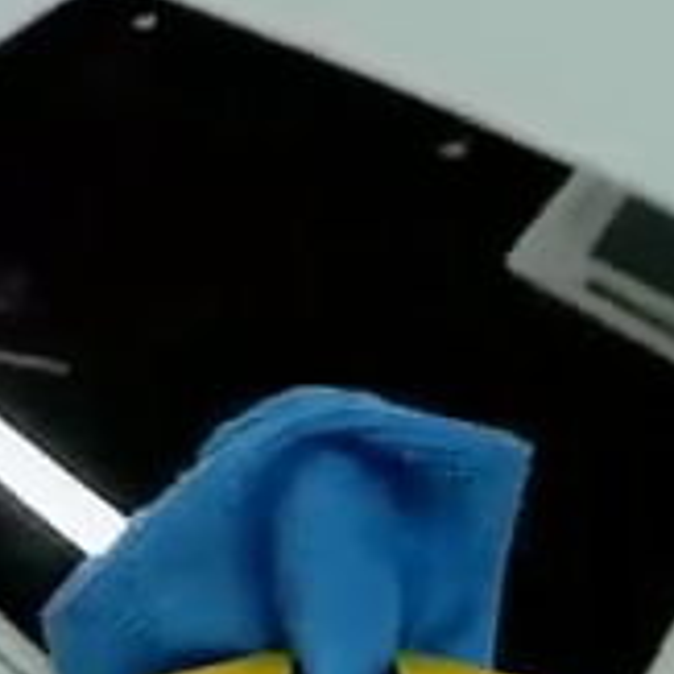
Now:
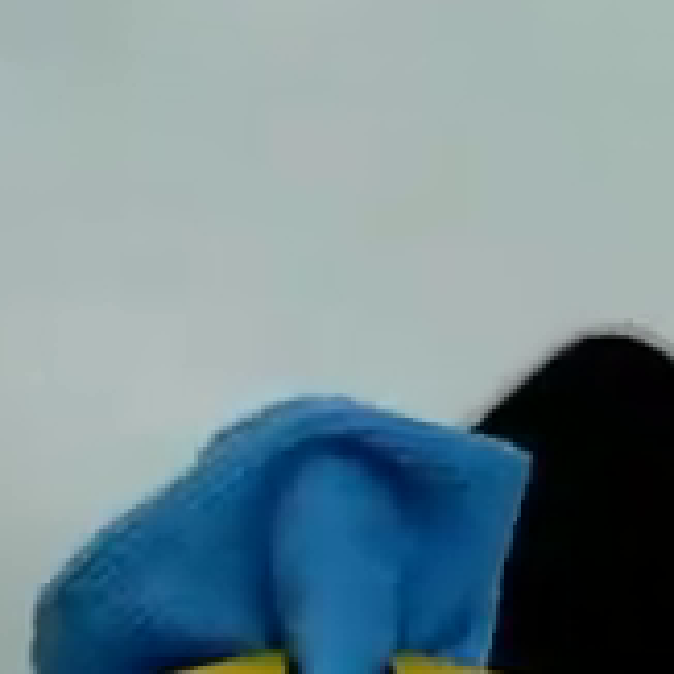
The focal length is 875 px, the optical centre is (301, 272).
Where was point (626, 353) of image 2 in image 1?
out of view
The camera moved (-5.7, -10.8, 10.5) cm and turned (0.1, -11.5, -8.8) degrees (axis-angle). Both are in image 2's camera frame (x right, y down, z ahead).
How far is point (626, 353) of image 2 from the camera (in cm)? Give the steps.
In image 1: out of view, so can't triangulate
Depth: about 16.5 cm
